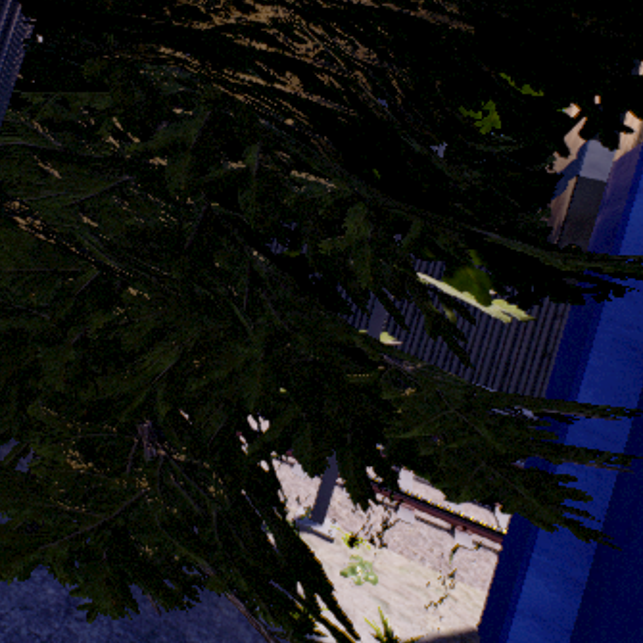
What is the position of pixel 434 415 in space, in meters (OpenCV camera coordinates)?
(0.49, 0.40, 3.13)

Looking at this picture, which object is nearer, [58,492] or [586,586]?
[58,492]

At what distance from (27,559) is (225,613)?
14.0 ft

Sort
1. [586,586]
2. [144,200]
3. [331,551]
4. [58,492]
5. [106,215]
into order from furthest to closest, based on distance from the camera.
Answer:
[331,551] → [586,586] → [144,200] → [106,215] → [58,492]

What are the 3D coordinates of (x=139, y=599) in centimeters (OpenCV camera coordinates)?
(-156, 223, 530)

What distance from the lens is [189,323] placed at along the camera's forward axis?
135 inches

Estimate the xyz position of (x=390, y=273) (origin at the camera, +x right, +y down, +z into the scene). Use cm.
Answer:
(54, -46, 550)

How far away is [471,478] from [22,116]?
3972 mm

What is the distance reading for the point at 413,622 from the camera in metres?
6.90

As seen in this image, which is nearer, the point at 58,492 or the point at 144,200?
the point at 58,492

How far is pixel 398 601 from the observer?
7.21m

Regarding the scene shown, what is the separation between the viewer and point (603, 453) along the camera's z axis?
3835 millimetres

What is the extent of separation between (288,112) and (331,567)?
5546 millimetres

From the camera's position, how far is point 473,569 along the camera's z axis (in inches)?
344

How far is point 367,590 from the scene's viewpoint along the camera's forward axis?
23.5ft

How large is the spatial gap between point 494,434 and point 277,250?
11.5 m

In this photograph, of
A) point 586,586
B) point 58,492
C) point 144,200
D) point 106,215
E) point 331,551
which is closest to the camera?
point 58,492

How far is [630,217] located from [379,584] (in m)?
4.56

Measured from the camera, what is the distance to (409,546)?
8725 mm

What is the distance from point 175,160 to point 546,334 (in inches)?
435

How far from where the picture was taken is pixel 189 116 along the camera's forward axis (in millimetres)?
4091

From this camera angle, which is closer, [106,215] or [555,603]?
[106,215]

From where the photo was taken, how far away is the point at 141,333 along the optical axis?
130 inches
